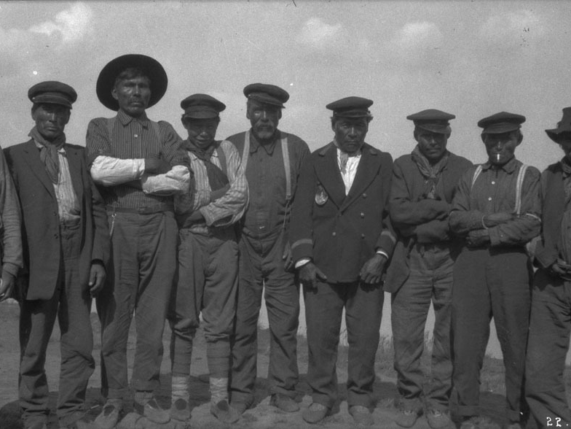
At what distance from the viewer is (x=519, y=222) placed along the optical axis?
224 inches

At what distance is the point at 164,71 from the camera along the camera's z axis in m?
6.21

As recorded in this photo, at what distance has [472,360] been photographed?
5900 mm

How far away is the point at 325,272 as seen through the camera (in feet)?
20.0

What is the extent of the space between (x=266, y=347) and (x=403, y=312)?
4163mm

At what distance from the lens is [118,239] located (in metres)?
5.84

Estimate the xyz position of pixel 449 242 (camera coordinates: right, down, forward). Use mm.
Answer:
(1400, 240, 6111)

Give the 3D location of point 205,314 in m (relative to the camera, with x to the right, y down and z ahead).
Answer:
(-0.70, 0.87, 6.12)

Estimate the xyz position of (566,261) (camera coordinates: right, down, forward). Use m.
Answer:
(2.21, 0.37, 5.64)

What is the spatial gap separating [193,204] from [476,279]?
8.07 feet

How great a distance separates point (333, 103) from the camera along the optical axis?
625 cm

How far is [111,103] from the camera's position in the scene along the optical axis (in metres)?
6.25

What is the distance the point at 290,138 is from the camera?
6.57m

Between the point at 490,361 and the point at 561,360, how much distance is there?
409cm

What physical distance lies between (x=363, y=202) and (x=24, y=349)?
9.94 ft

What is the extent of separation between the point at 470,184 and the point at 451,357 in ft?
4.84

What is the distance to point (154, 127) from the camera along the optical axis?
20.0 ft

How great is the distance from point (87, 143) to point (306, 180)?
1.91 meters
